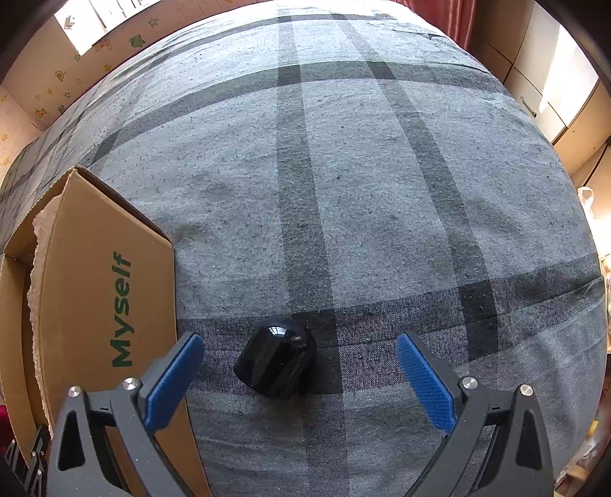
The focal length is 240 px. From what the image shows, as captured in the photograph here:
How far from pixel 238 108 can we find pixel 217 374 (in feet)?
0.845

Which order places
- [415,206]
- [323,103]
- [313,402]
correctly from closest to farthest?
[313,402], [415,206], [323,103]

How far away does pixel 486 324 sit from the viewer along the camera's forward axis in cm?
12.3

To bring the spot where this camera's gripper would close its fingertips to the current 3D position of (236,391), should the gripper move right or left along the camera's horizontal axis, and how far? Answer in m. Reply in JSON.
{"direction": "left", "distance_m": 0.045}

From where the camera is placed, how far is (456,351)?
0.123 metres

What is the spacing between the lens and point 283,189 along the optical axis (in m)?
0.172

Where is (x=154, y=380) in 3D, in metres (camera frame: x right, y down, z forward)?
(-0.055, 0.043, 0.068)

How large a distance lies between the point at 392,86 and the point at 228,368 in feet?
1.036

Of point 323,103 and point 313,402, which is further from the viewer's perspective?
point 323,103

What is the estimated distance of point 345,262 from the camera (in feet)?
0.495

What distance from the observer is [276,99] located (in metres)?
0.206

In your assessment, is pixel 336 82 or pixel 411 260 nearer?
pixel 411 260

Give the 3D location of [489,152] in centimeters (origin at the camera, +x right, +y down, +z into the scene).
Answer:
(18.7, -11.2, 15.7)

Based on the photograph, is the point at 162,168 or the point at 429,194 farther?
the point at 162,168

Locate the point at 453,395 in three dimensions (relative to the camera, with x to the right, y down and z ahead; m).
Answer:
(0.052, 0.045, 0.059)

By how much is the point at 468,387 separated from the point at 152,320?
6.78 inches

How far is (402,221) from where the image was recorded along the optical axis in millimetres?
152

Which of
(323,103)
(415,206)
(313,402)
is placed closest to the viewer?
(313,402)

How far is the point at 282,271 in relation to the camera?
0.508 ft

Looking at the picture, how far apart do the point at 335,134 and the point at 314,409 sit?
213 mm

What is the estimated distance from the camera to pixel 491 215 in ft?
0.467

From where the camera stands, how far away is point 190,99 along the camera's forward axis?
23.4cm

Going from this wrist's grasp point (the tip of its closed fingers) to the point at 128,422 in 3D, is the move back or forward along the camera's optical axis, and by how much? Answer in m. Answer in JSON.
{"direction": "back", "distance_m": 0.085}

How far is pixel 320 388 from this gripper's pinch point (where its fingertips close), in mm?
42

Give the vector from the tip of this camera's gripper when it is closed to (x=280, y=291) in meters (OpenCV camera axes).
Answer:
(-0.015, -0.019, 0.023)

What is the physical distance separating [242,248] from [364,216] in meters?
0.088

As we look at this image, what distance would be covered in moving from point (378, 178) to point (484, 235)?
0.096m
